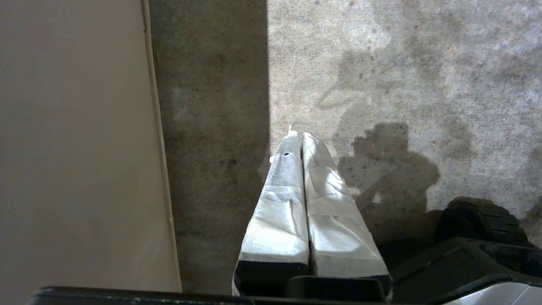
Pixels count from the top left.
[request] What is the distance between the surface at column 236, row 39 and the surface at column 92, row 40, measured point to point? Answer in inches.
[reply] 11.1
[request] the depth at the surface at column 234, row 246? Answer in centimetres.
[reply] 56.3
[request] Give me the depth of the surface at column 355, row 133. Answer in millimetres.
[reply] 493
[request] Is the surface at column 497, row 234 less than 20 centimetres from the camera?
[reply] no
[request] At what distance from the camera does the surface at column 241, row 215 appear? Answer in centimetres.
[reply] 54.5
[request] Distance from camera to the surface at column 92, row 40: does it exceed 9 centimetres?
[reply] yes
